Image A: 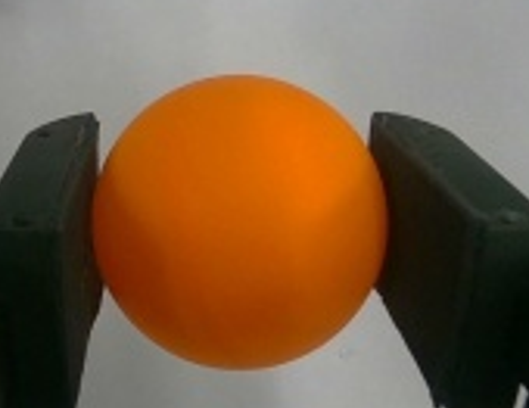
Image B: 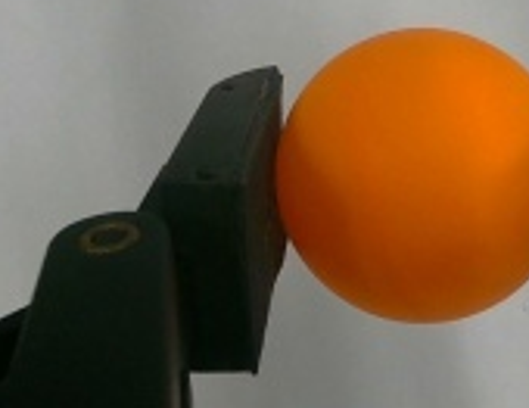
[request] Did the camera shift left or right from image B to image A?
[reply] right
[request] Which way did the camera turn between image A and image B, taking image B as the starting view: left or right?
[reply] right
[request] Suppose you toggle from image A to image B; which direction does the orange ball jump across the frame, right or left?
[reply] right
